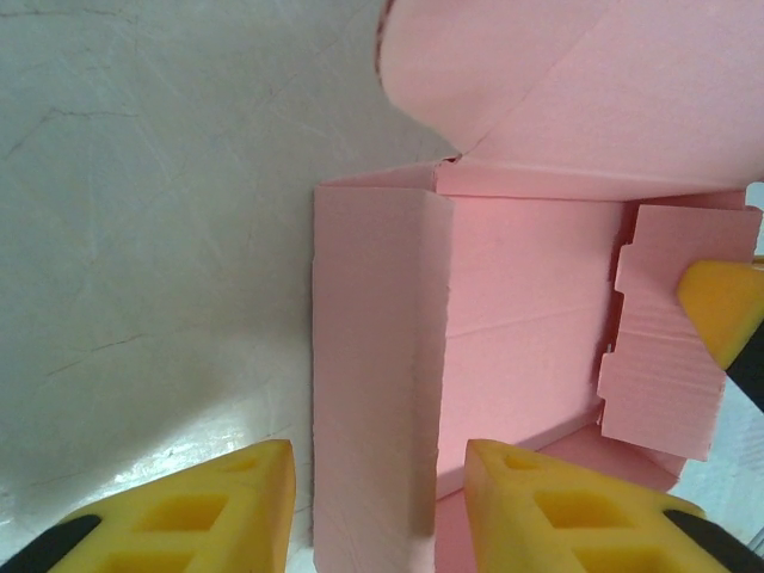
Q1. What is the fingertip distance to the pink paper box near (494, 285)? [centimetres] A rough figure will do. Don't use digits.
A1. eight centimetres

